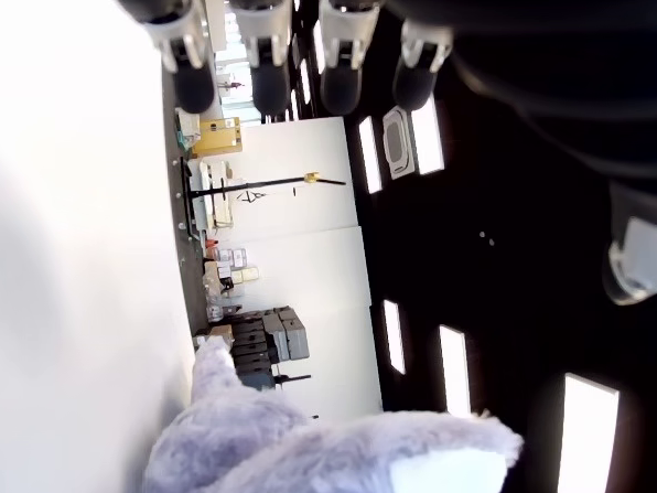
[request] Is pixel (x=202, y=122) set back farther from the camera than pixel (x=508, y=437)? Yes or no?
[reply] yes
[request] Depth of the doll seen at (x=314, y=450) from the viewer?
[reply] approx. 4.8 in
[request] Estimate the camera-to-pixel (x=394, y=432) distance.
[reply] approx. 4.5 in
